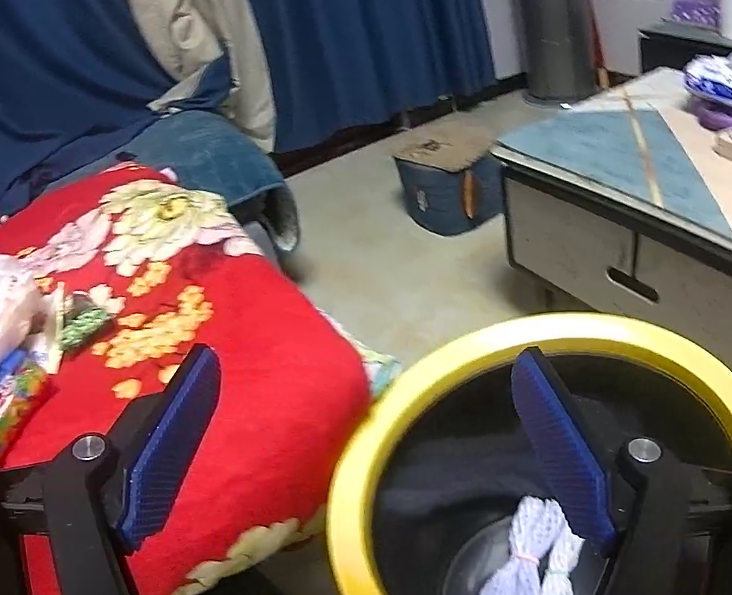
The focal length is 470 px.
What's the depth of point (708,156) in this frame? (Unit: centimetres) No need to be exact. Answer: Maybe 58 centimetres.
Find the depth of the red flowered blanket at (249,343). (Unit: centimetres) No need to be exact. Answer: About 28 centimetres from the camera.
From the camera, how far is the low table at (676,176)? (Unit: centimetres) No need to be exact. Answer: About 57 centimetres.
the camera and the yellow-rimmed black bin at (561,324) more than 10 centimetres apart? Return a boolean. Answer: true
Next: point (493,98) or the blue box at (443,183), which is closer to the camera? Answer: The blue box at (443,183) sits closer.
